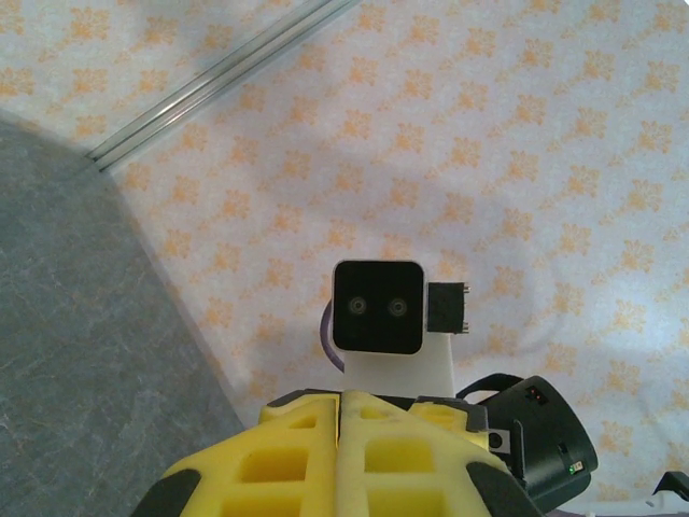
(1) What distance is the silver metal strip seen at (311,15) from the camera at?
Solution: 0.714 m
